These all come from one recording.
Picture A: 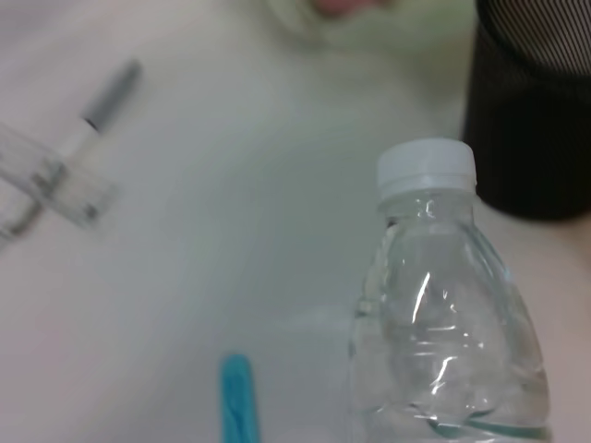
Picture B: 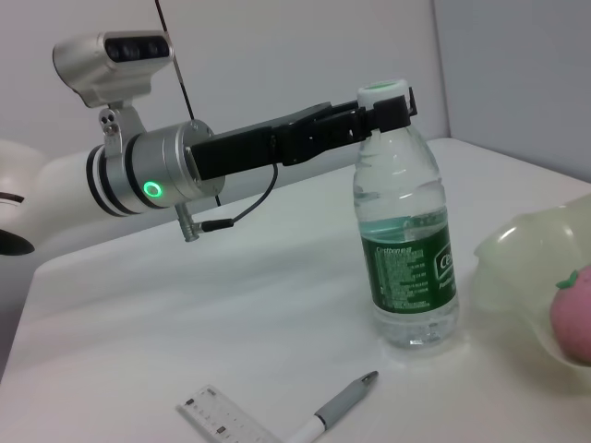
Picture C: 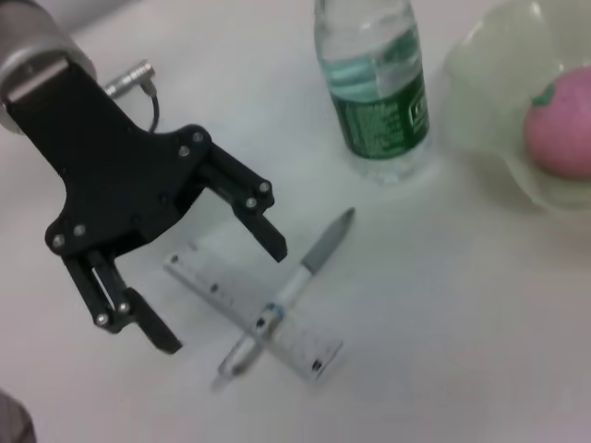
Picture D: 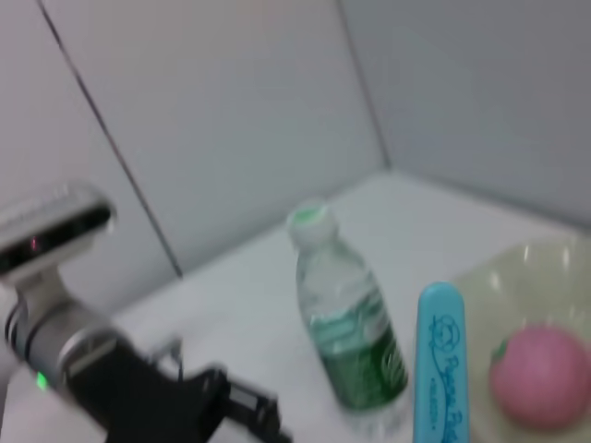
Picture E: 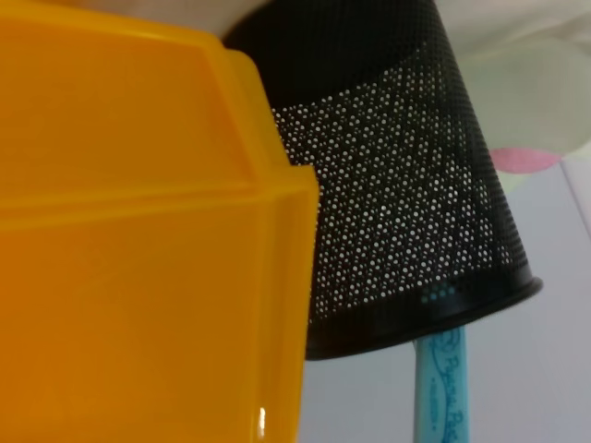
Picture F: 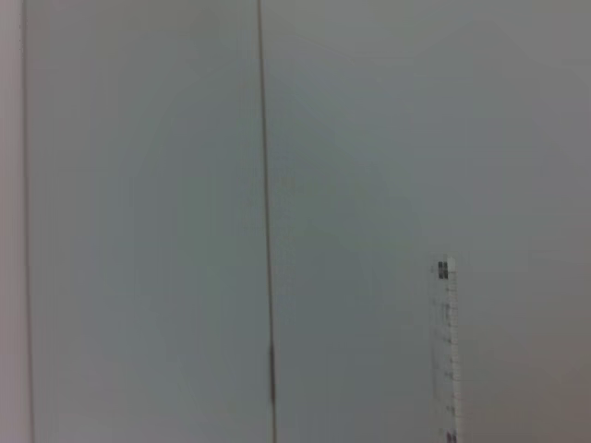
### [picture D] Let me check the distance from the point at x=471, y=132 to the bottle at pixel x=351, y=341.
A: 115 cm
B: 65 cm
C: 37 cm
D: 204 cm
C

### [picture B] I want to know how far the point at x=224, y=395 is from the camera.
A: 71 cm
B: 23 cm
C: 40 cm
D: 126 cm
C

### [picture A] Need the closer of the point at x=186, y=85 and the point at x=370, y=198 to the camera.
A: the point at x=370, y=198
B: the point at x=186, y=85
A

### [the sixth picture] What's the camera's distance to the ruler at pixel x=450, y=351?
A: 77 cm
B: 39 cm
B

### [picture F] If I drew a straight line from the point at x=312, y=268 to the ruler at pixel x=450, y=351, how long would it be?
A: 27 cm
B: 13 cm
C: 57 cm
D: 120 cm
B

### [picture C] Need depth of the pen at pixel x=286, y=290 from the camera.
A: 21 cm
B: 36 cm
B

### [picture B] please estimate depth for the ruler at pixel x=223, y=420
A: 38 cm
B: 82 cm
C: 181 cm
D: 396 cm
A

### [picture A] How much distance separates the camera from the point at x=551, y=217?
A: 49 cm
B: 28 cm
B

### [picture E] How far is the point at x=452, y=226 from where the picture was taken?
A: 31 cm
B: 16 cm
B

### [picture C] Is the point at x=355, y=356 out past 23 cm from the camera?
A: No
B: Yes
B

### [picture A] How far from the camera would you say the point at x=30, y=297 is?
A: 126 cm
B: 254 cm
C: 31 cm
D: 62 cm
C

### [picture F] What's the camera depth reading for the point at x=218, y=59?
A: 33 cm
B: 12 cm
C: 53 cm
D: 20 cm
C

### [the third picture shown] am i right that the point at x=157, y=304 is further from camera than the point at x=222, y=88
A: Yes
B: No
B

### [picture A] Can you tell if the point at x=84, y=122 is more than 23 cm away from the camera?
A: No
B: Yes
B

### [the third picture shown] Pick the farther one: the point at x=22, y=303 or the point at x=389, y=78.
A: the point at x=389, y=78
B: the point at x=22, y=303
B

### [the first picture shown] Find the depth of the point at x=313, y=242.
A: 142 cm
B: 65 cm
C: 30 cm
C

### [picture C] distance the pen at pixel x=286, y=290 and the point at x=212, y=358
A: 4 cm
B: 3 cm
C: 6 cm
C

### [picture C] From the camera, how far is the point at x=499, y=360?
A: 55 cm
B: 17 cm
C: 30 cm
C

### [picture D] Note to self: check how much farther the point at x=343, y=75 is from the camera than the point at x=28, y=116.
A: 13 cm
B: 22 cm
A

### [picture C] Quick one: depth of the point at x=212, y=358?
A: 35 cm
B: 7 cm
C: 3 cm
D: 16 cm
A

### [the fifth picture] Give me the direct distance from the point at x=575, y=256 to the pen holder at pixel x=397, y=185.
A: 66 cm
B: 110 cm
A

